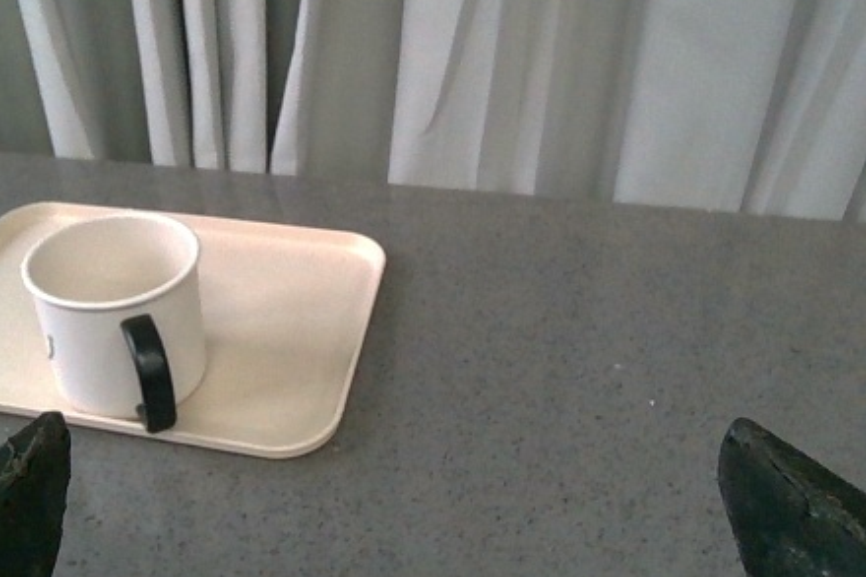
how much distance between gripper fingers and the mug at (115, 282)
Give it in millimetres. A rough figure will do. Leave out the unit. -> 403
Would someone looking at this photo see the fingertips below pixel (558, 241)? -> yes
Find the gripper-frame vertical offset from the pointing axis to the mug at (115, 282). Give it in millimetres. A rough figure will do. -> down by 180
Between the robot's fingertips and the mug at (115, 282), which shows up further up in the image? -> the mug at (115, 282)
